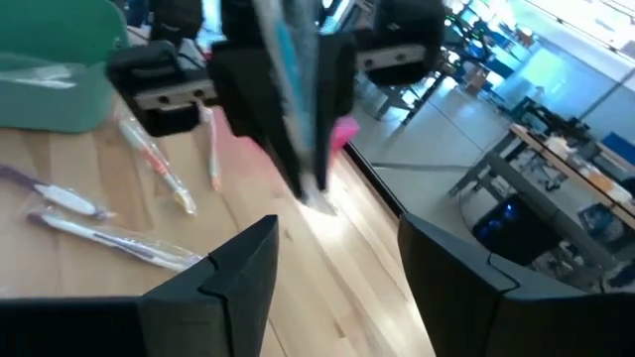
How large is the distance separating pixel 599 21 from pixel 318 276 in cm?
564.6

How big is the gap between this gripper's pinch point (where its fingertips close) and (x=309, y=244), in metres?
0.375

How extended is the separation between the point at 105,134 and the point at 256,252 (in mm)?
450

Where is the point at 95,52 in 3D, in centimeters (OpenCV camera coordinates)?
(-31.8, -17.9, 46.2)

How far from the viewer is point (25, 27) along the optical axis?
42.4cm

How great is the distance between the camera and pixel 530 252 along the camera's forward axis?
2.468 m

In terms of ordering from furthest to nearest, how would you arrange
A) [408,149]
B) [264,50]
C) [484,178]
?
1. [408,149]
2. [484,178]
3. [264,50]

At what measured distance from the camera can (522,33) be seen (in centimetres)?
454.3

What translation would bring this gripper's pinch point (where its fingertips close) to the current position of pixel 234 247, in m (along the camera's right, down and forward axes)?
(-0.030, -0.001, -0.030)

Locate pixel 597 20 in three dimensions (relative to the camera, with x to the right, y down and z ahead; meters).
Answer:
(3.674, -2.018, 4.156)

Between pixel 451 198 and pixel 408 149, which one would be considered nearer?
pixel 451 198

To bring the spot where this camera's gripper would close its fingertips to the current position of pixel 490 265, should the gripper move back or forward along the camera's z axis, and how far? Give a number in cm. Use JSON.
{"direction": "back", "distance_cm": 3.9}

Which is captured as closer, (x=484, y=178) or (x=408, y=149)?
(x=484, y=178)

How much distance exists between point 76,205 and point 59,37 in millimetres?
272

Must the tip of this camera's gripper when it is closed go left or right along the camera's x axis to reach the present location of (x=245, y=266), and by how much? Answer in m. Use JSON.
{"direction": "left", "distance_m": 0.026}

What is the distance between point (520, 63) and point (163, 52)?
5586 mm

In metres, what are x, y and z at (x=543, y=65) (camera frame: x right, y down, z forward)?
(3.179, -1.530, 4.451)

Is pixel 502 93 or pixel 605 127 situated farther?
pixel 502 93

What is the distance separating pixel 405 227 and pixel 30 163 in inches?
16.55

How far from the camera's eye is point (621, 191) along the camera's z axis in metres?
2.361

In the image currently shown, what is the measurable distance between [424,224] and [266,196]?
1.380 feet

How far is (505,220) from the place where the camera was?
258.9cm

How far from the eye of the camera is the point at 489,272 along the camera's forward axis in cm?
6.7

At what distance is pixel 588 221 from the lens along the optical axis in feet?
8.171

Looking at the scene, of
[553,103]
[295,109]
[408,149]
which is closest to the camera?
[295,109]

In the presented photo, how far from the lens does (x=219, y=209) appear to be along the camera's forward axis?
436mm

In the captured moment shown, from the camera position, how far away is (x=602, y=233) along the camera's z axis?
2447 mm
